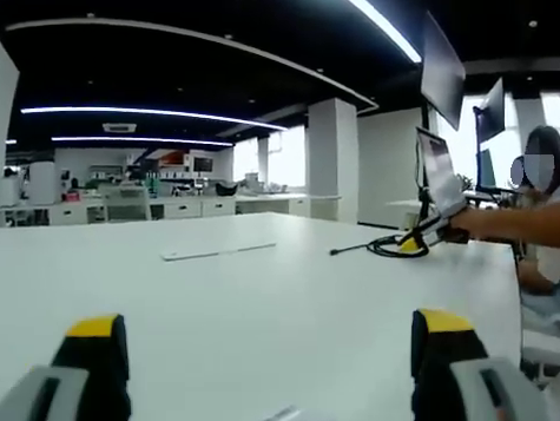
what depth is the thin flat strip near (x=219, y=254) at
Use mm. 541mm
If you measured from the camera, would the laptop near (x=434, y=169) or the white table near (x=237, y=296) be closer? The white table
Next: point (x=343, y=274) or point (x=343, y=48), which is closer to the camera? Point (x=343, y=274)
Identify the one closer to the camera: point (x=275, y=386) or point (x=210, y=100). Point (x=275, y=386)
